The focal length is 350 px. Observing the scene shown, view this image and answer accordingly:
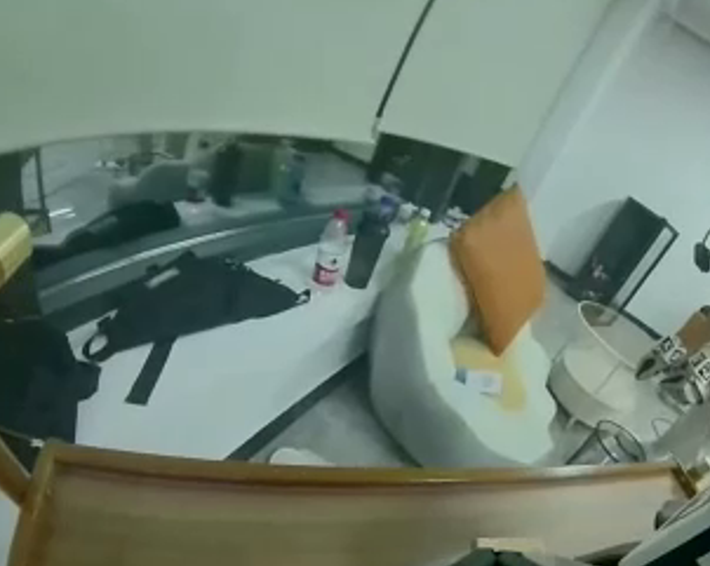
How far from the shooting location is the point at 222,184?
1.305m

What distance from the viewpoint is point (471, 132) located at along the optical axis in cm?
147.5

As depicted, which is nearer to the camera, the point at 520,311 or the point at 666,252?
the point at 520,311

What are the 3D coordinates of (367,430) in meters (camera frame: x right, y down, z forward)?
(0.023, 0.461, 1.077)

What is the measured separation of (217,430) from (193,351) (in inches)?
7.25

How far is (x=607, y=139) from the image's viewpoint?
2565mm

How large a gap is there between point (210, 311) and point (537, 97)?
6.560ft

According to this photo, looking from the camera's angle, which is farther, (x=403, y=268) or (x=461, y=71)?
(x=461, y=71)

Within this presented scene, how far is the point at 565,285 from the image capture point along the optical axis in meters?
2.956

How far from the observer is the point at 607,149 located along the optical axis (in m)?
2.582

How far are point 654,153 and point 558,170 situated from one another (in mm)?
1021

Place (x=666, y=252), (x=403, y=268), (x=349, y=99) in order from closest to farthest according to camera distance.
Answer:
(x=349, y=99) → (x=403, y=268) → (x=666, y=252)

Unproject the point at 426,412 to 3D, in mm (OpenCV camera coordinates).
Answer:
(164, 313, 821)

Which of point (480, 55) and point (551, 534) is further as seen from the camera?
point (480, 55)

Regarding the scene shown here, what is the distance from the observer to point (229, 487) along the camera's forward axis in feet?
0.706

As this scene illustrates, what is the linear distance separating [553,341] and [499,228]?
125.4cm

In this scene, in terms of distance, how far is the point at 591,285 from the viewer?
2821 mm

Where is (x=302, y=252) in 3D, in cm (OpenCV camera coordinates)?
(-16.1, -9.4, 115.8)

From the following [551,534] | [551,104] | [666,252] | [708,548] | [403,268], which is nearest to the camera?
[708,548]

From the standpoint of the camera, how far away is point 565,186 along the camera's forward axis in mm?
2856

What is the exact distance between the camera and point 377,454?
100.3 cm

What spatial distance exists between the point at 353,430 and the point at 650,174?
318.6cm

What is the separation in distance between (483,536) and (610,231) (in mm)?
3313
